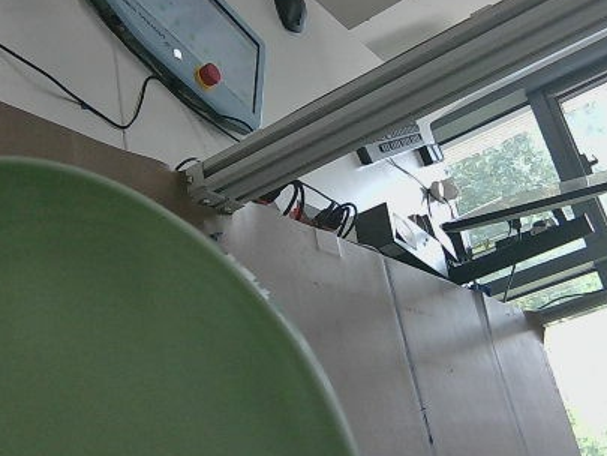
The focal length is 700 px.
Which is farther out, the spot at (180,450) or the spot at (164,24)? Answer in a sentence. In terms of distance to the camera, between the spot at (180,450) and the spot at (164,24) the larger belongs to the spot at (164,24).
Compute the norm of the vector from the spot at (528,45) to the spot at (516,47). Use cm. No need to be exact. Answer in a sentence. Measured in 3D, the distance from the spot at (528,45) to the spot at (516,47) is 1 cm.
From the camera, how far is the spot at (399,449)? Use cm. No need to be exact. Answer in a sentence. From where the picture was taken, the spot at (399,449) is about 84 cm away.
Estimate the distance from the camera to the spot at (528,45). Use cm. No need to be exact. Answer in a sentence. The scene depth at the spot at (528,45) is 53 cm.
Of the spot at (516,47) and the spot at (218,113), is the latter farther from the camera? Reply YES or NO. YES
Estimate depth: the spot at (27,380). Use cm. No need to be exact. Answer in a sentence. The distance between the lens and the spot at (27,380) is 21 cm.
